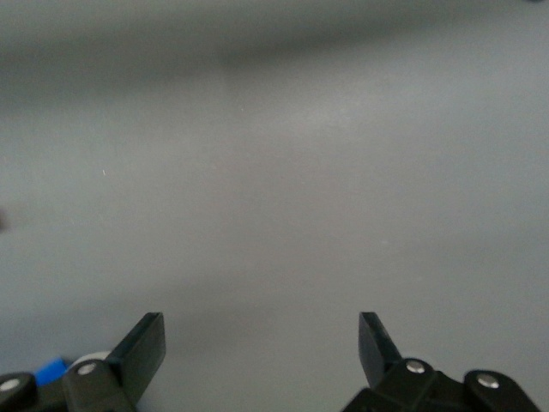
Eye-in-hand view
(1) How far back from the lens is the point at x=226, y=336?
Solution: about 54.6 centimetres
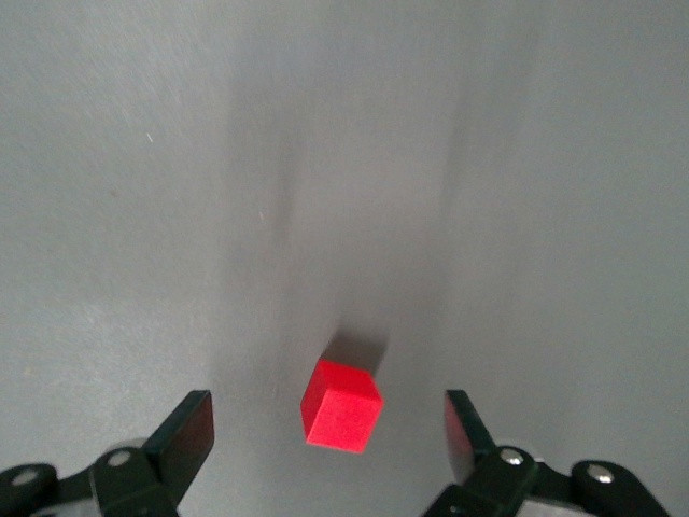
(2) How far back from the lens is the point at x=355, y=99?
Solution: about 22.4 centimetres
